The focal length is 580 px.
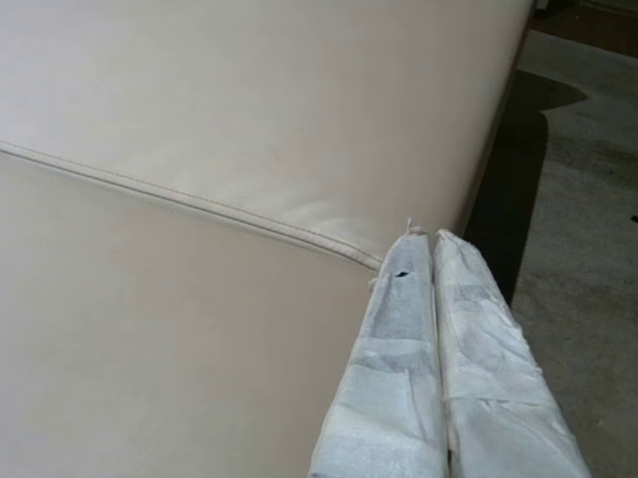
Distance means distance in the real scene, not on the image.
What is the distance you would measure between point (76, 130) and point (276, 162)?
0.16 m

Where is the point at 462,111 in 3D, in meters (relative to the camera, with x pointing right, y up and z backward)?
(0.127, 0.112, -0.499)

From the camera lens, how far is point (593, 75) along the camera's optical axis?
133.7cm

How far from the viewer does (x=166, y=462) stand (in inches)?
11.47

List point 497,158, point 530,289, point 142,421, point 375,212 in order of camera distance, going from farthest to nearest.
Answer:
point 497,158 > point 530,289 > point 375,212 > point 142,421

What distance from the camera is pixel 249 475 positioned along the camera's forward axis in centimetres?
28.8

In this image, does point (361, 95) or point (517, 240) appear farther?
point (517, 240)

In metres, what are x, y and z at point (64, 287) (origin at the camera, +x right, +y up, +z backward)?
(-0.156, -0.031, -0.369)

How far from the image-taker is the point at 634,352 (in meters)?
0.82

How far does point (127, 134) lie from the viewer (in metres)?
0.47

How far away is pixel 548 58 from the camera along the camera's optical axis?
4.536 ft

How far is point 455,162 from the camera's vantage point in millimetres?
461

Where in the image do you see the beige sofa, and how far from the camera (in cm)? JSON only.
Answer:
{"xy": [117, 219], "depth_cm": 41.0}

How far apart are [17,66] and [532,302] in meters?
0.74

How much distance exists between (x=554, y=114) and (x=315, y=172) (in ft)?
3.18

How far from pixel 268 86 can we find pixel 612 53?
1238 mm

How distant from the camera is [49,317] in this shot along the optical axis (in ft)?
1.16

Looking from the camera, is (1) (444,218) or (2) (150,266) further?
(1) (444,218)
